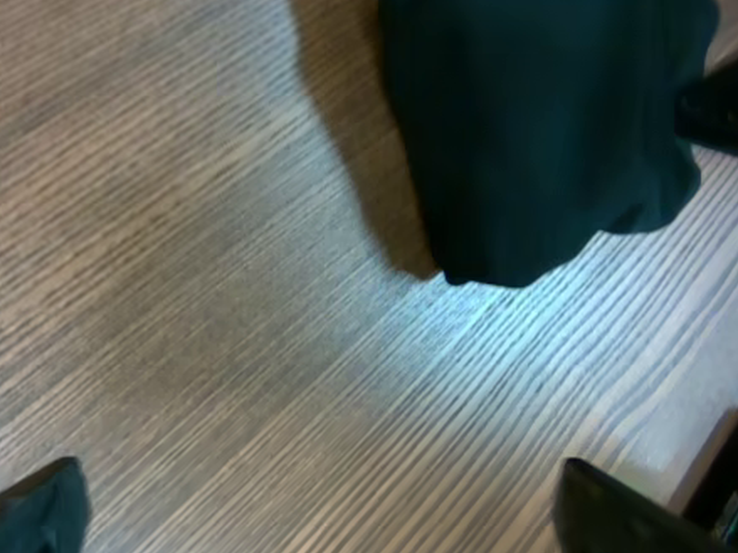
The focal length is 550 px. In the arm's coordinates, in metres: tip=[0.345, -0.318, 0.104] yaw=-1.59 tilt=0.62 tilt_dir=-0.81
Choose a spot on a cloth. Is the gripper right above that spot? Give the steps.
Cloth: at (535, 74)
Spot straight below the gripper: (180, 374)
Error right in the image ≈ 0.141 m
Error up in the image ≈ 0.121 m
Image right, in the arm's axes = (cos(yaw), sin(yaw)) = (cos(-1.59), sin(-1.59)) = (-0.019, -1.000)
Image up, in the arm's axes = (-sin(yaw), cos(yaw)) = (1.000, -0.019)
Move = error right * image right + error up * image up = 0.141 * (-0.019, -1.000) + 0.121 * (1.000, -0.019) = (0.118, -0.143) m
Target = tip + move = (0.345, -0.318) + (0.118, -0.143) = (0.463, -0.461) m
Distance to move = sqrt(0.118^2 + (-0.143)^2) = 0.185 m
Lined up (within 0.02 m)? 0.185 >= 0.02, so no
